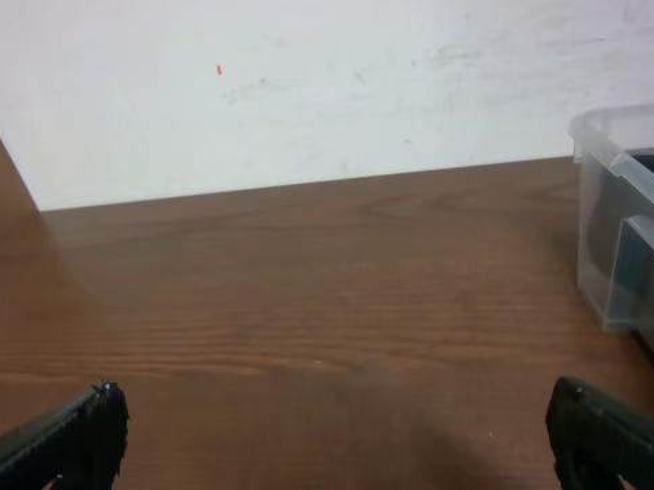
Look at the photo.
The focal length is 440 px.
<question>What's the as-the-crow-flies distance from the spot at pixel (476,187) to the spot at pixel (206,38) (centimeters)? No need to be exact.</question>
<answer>Roughly 38 cm in a straight line.</answer>
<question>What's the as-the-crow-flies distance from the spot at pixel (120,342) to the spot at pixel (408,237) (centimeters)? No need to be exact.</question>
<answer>Roughly 29 cm in a straight line.</answer>
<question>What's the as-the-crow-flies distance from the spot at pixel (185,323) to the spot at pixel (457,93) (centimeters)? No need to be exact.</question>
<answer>Roughly 42 cm in a straight line.</answer>
